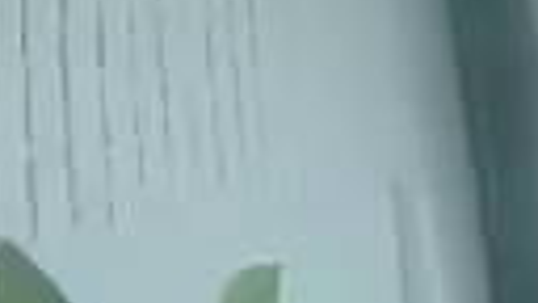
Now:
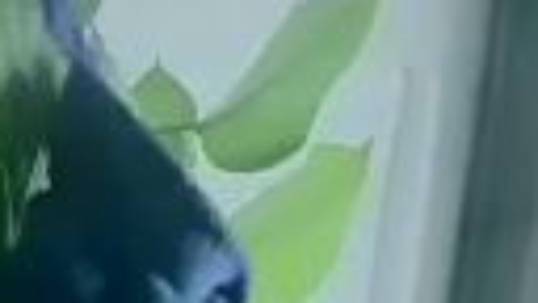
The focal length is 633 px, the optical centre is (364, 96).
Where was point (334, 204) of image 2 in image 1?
out of view
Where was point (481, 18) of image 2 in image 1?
[453, 104]
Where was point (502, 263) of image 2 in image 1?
out of view
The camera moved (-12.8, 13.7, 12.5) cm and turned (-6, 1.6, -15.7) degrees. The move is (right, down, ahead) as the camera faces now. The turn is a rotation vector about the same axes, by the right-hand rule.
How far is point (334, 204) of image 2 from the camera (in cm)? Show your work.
Same point in image 1: out of view, so can't triangulate
Estimated depth ≈ 37.2 cm
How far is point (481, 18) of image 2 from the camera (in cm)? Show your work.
Same point in image 1: (453, 104)
Lens distortion: small
With the camera's turn undone = (453, 104) rotated by (6, -1.6, 15.7) degrees = (439, 60)
Disparity in x = 439 - 481 = -42 px
Pixels from centre = 439 - 364 = 75 px
Depth = (focal length × move right - pixels from centre × move ahead) / disparity = (633 × (-12.8) - 75 × 12.5) / (-42) = (-8102.4 - 937.5) / (-42) = -9039.9 / (-42) = 215.2 cm
